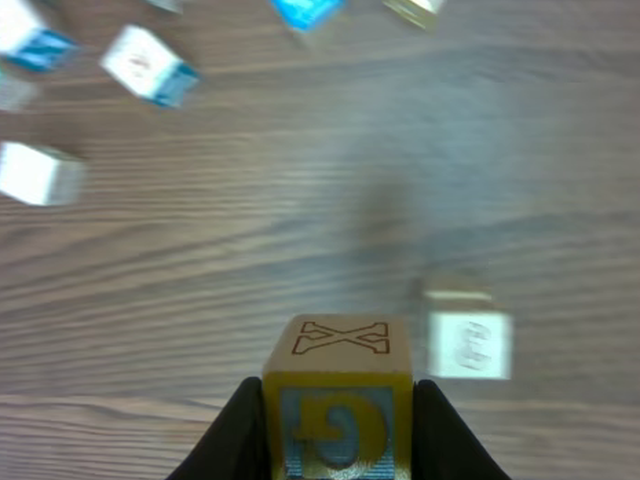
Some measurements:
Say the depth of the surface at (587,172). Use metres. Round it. About 0.25 m.
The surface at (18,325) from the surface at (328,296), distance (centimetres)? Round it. About 22 cm.
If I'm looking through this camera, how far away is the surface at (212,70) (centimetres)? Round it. About 29 cm.
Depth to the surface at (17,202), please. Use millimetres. About 315 mm.
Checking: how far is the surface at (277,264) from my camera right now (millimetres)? About 291 mm.
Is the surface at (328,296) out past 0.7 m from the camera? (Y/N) N.
